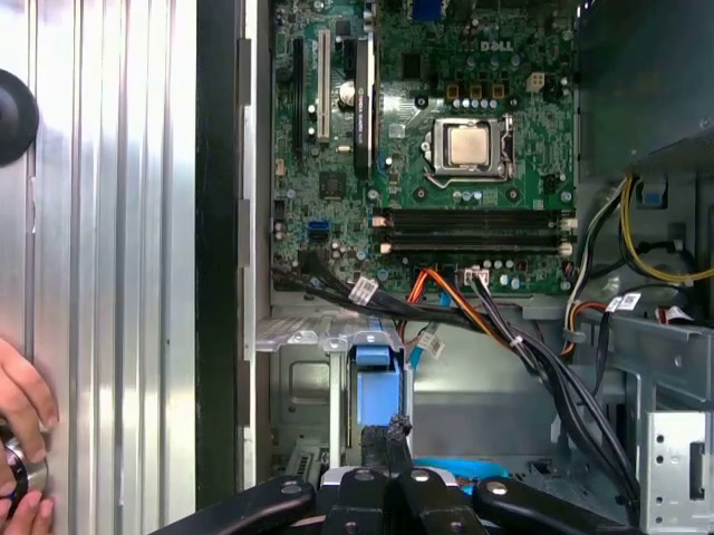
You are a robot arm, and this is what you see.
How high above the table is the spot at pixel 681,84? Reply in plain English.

The spot at pixel 681,84 is 124 millimetres above the table.

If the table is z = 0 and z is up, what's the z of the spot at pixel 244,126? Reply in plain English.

The spot at pixel 244,126 is 169 millimetres above the table.

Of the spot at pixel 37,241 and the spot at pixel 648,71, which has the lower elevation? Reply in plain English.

Of the spot at pixel 37,241 and the spot at pixel 648,71, the spot at pixel 37,241 is lower.

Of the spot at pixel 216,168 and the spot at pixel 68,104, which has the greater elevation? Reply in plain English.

The one that's higher is the spot at pixel 216,168.

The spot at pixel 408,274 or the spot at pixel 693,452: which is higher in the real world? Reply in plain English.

Of the spot at pixel 408,274 and the spot at pixel 693,452, the spot at pixel 693,452 is higher.

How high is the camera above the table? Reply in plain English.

The lens's height over the table is 376 millimetres.

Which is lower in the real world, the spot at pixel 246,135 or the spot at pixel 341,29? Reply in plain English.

The one that's lower is the spot at pixel 341,29.

